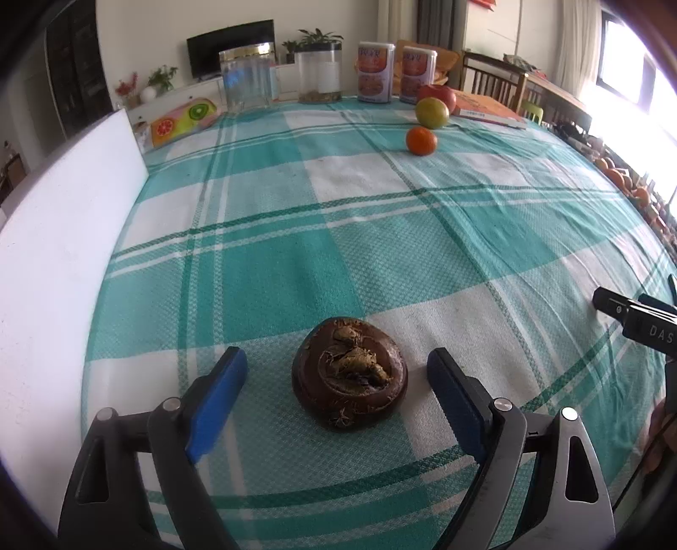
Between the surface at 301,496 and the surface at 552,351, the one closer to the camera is the surface at 301,496.
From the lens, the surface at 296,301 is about 14 cm away.
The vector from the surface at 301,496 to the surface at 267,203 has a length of 19 cm.
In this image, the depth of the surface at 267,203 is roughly 19 cm.
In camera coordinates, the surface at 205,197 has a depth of 20 cm.
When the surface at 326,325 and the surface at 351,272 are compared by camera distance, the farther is the surface at 351,272.
